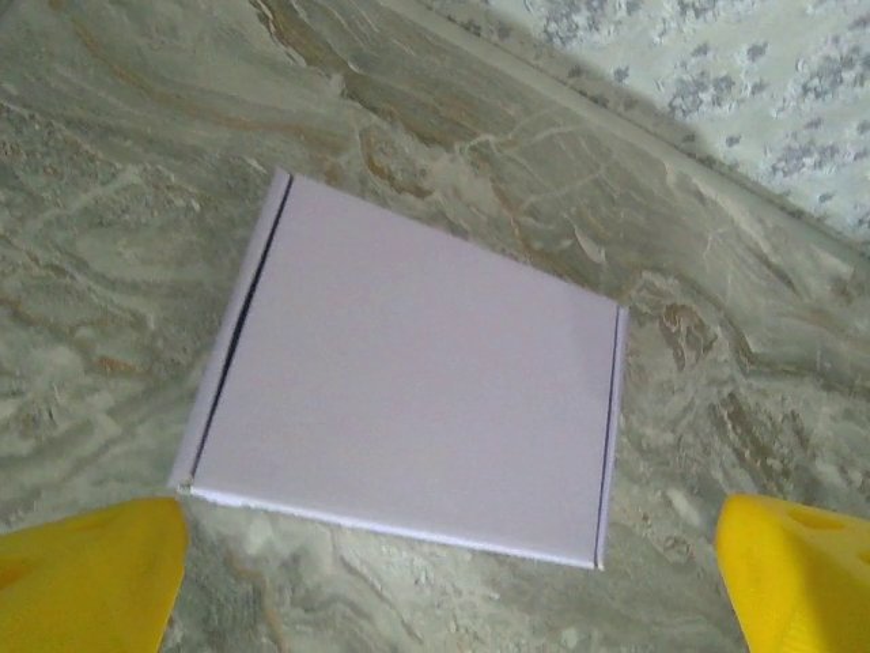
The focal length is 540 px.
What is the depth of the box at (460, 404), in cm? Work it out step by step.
True span ≈ 20.1 cm
Edges: (222, 327), (614, 454)
Span in the image = √((614 - 222)² + (454 - 327)²) = 412 px
Distance from the camera = focal length × true span / span in the image = 540 × 20.1 / 412 = 26.3 cm
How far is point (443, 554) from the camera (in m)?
0.27
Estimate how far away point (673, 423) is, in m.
0.35
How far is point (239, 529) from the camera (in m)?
0.24
